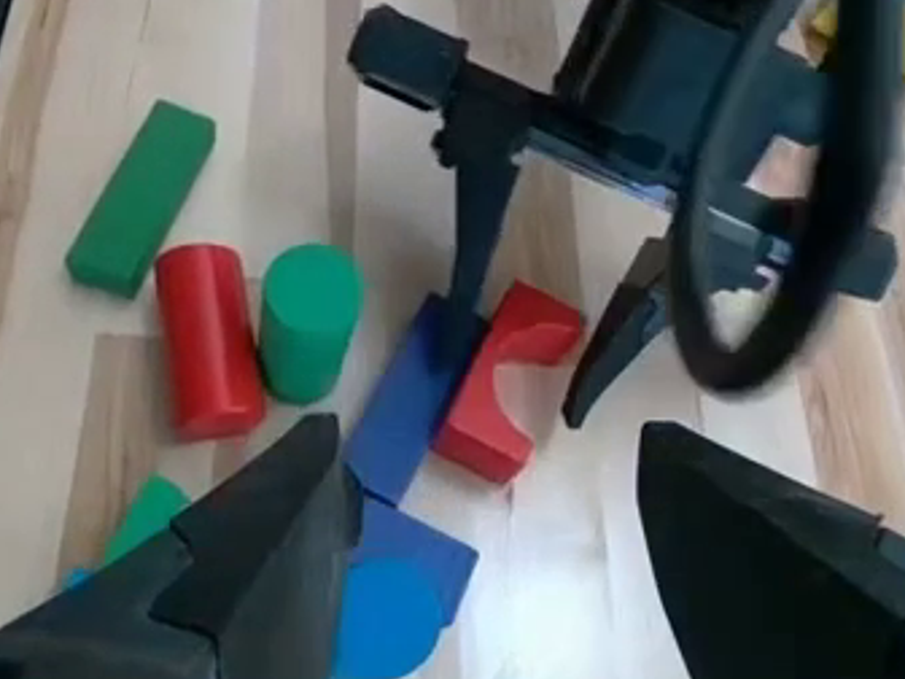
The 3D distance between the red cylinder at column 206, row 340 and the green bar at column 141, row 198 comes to 7 cm.
